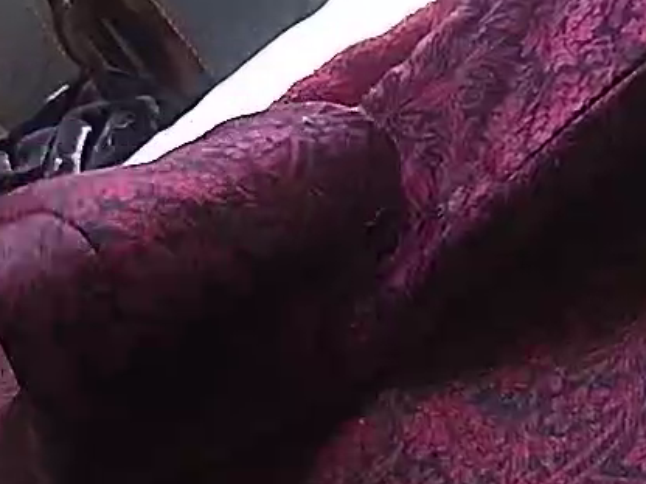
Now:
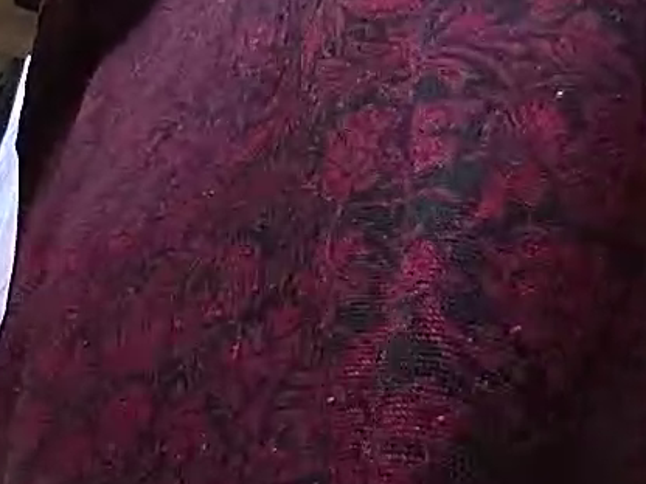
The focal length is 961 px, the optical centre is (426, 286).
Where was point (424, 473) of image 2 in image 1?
moved
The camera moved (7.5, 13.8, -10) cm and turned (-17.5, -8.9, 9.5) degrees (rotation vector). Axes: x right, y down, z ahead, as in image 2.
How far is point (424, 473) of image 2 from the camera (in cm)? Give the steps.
Same point in image 1: it moved, so can't triangulate
Estimated depth: about 9.9 cm
